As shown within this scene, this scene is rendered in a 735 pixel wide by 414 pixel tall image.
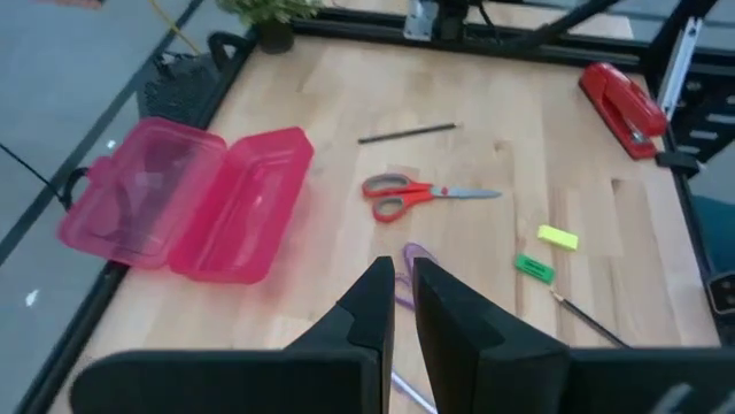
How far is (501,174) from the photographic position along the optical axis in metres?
0.549

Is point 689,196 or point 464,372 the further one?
point 689,196

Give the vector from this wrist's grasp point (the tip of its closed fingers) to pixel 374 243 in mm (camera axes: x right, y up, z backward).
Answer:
(-4, -24, -382)

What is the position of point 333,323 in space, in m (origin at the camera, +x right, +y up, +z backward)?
(-0.007, -0.020, -0.067)

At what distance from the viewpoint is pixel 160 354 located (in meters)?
0.036

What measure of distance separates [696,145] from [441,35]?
0.574m

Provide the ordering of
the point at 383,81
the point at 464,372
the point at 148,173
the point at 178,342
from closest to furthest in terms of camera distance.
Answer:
1. the point at 464,372
2. the point at 178,342
3. the point at 148,173
4. the point at 383,81

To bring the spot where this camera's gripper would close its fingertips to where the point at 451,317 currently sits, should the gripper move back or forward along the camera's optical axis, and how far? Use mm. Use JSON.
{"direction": "back", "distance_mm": 40}

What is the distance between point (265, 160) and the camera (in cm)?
54.2

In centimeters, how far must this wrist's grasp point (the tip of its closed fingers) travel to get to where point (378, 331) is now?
4.5

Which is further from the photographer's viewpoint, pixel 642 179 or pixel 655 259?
pixel 642 179

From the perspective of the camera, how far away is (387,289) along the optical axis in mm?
84

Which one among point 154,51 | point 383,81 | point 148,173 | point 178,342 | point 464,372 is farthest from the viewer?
point 154,51

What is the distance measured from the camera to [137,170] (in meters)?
0.521

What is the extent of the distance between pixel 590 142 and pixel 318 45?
50.5 centimetres

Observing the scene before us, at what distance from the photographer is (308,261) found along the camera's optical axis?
1.570 feet

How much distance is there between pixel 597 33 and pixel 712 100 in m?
0.236

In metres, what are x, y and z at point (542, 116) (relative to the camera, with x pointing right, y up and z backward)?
(0.283, 0.154, -0.608)

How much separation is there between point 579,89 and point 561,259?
34.0 centimetres

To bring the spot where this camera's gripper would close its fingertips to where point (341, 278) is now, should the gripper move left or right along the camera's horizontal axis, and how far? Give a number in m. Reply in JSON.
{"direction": "left", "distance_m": 0.046}

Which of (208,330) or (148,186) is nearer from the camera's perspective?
(208,330)

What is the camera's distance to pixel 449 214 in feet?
1.683

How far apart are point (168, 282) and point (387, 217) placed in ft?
0.957

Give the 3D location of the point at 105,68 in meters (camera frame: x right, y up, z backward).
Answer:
(-1.376, 0.735, -1.906)

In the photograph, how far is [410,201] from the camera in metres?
0.516

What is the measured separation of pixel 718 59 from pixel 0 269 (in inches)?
85.02

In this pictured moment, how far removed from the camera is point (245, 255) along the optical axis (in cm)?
47.4
